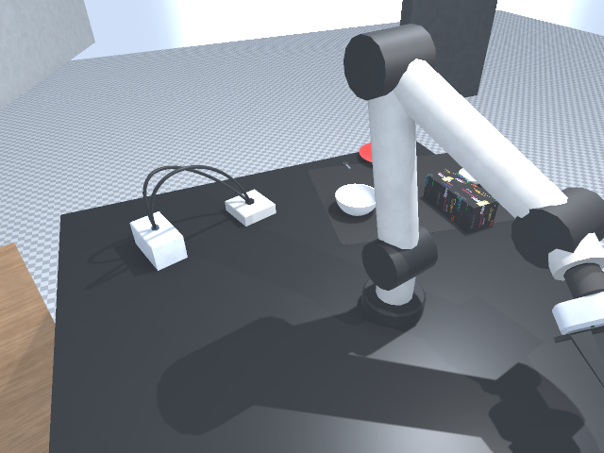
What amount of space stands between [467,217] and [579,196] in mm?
424

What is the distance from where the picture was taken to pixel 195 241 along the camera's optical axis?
1.085 meters

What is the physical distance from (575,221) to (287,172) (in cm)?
86.0

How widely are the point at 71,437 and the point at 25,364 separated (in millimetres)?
357

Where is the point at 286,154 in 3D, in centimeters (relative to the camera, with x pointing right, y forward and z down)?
(-10.0, 288.9, -46.4)

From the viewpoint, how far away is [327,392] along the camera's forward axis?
0.747 metres

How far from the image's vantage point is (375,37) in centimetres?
62.7

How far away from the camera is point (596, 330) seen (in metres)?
0.587

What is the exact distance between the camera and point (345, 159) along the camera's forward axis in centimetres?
141.2

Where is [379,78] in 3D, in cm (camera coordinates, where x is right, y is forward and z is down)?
(11.1, 63.9, -21.0)

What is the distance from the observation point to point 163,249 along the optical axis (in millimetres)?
981

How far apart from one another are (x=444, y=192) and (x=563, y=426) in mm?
588

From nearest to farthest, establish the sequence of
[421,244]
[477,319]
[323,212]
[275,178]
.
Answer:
[421,244]
[477,319]
[323,212]
[275,178]

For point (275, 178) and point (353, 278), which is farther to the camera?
point (275, 178)

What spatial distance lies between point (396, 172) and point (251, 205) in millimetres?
514

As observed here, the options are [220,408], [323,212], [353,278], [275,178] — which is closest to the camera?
[220,408]

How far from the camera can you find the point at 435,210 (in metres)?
1.170

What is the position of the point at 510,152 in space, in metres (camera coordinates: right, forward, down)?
(0.297, 0.641, -0.106)

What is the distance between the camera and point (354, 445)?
0.673 metres

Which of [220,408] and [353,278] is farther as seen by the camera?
[353,278]

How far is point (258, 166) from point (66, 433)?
2.181 m

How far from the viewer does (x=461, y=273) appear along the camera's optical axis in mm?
976

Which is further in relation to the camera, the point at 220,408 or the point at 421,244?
the point at 421,244
